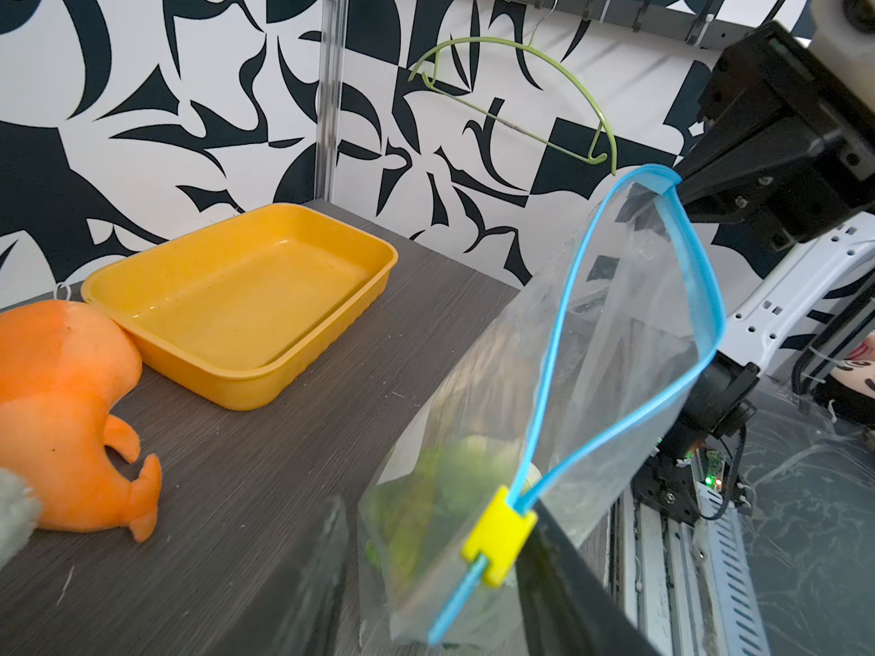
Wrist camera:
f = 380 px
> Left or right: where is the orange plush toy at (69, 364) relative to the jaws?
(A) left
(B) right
(A)
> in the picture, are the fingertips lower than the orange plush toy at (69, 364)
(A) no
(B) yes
(B)
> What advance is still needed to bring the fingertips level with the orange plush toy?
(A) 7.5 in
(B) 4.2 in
(A)
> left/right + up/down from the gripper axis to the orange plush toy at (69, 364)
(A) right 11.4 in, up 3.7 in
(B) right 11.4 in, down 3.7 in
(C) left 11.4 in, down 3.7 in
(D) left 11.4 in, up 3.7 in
(C)
